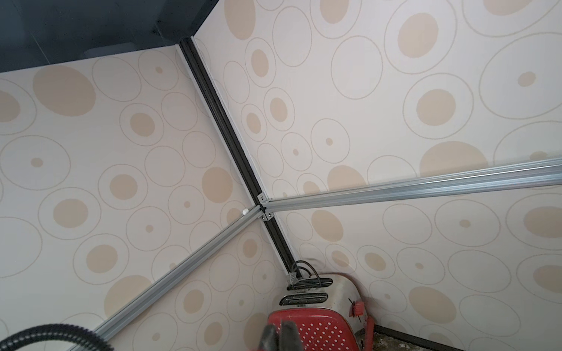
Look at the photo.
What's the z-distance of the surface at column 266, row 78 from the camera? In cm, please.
64 cm, roughly.
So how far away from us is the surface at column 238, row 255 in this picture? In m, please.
That's 0.79 m.
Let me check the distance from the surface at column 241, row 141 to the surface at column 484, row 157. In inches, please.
They're about 24 in apart.
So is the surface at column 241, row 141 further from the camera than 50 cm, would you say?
Yes
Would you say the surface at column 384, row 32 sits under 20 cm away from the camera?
No
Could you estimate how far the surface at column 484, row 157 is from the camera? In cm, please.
The surface at column 484, row 157 sits about 43 cm away.
